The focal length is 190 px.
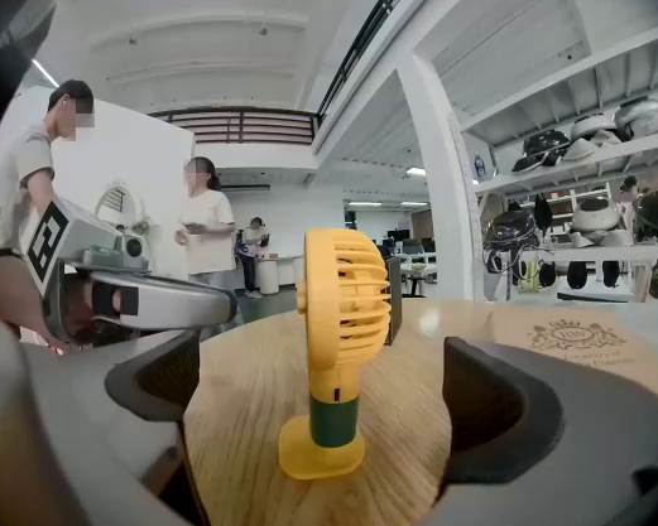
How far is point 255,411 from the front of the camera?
14.5cm

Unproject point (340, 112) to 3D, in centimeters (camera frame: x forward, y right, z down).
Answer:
(211.6, 18.7, -199.5)

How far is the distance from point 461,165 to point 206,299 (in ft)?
4.91

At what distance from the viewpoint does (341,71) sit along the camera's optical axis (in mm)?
2143

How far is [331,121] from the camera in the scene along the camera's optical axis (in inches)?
90.66

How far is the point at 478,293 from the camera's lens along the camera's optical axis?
1.10 m

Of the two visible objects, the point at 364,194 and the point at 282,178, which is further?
the point at 364,194

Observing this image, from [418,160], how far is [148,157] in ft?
14.92

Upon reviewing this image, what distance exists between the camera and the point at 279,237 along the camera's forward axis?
4257 millimetres

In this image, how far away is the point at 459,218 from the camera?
1.07 meters

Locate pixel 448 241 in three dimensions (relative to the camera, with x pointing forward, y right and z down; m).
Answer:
(1.164, 0.797, -0.129)

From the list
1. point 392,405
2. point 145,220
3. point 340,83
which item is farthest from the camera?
point 340,83

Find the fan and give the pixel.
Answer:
[342,297]

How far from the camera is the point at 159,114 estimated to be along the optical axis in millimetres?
2222

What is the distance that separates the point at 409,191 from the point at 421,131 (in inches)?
180.26

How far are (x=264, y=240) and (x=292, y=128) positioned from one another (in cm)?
240.6

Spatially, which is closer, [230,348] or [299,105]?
[230,348]

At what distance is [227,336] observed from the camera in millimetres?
306
